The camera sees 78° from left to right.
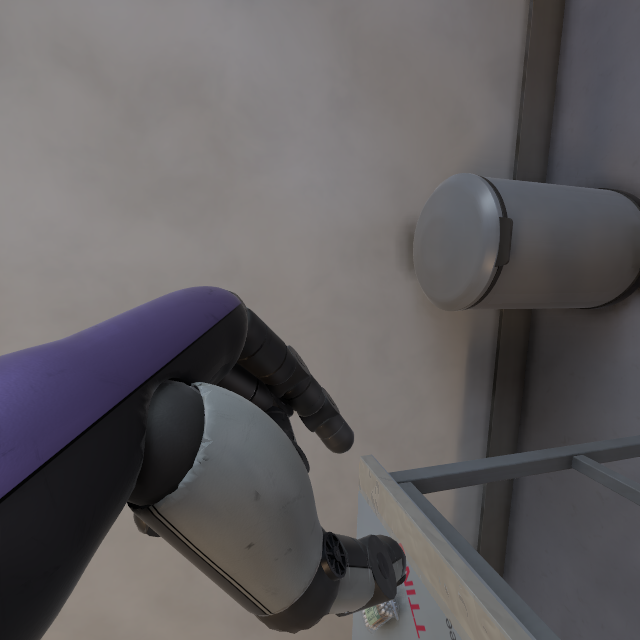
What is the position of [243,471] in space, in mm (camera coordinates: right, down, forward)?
(-24, 48, 124)

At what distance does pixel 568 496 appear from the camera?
2.985 feet

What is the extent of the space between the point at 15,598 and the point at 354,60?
91.8 centimetres

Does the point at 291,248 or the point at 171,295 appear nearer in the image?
the point at 171,295

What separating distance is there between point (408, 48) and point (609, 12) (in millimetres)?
409

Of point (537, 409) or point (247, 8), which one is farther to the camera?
point (537, 409)

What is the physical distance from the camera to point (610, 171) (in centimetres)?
80.3

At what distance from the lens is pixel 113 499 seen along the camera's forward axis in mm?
97

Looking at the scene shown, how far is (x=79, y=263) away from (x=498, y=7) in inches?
39.83

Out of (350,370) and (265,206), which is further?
(350,370)

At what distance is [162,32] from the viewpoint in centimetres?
67.9

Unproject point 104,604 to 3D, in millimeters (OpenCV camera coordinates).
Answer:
(-437, 577, 800)

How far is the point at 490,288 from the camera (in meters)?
0.657

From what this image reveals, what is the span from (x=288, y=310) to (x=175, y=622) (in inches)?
28.25

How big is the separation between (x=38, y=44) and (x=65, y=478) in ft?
2.709

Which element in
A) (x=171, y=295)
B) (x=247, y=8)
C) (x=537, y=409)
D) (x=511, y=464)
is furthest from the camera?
(x=537, y=409)

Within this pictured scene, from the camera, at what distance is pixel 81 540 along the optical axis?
86 mm

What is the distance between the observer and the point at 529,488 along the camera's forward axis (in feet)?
3.337

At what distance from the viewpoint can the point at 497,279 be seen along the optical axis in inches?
25.43

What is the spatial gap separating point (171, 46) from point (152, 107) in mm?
109

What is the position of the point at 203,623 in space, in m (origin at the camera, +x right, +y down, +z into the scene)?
(-0.258, 0.671, 0.871)

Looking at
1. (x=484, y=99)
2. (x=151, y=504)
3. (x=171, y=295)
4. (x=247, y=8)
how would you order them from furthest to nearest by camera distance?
1. (x=484, y=99)
2. (x=247, y=8)
3. (x=171, y=295)
4. (x=151, y=504)

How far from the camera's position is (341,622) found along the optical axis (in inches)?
38.70
